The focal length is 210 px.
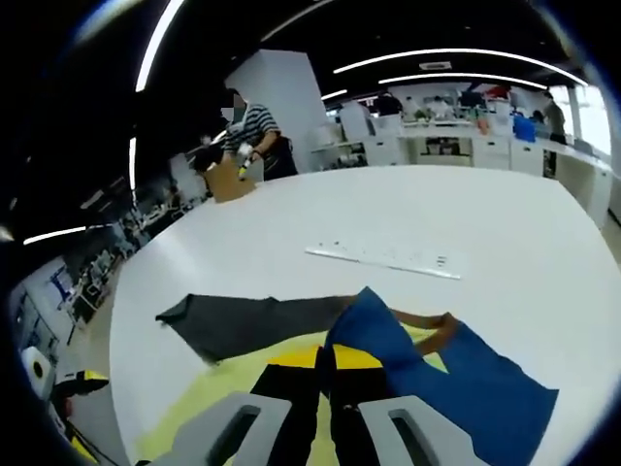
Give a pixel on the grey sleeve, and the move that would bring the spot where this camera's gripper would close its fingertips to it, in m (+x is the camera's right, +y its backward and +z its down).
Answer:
[252,320], offset (-0.116, -0.167, 0.055)

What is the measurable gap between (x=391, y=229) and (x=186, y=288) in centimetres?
50.5

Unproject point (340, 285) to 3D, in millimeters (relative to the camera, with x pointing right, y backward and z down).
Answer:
(30, -313, 56)

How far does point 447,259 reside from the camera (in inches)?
11.10

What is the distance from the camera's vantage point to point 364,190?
62.8 centimetres

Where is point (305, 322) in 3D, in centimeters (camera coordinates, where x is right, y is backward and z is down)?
(-2.1, -26.6, 9.9)

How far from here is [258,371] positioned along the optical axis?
0.709 feet

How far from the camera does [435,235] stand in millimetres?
342

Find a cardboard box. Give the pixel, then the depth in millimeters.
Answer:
(228, 180), 1079 millimeters

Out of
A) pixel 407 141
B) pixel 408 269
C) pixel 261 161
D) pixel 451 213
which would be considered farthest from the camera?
pixel 407 141

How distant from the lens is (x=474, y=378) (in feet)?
0.42

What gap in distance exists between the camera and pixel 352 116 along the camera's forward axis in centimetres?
192.0

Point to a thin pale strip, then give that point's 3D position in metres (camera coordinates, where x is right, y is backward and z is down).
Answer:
(383, 261), at (0.103, -0.326, 0.020)

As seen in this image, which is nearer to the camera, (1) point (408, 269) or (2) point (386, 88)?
(1) point (408, 269)

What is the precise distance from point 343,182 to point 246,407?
0.80 m

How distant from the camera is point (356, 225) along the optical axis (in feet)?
1.48

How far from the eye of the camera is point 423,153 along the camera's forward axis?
12.135 ft

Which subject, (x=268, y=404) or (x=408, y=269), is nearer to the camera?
(x=268, y=404)

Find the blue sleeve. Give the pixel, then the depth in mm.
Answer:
(437, 379), 146 mm

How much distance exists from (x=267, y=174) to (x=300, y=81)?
87.34 inches

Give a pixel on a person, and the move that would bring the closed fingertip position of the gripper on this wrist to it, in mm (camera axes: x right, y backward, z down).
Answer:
(254, 131), offset (-504, -1175, -939)

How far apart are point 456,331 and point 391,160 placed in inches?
83.94
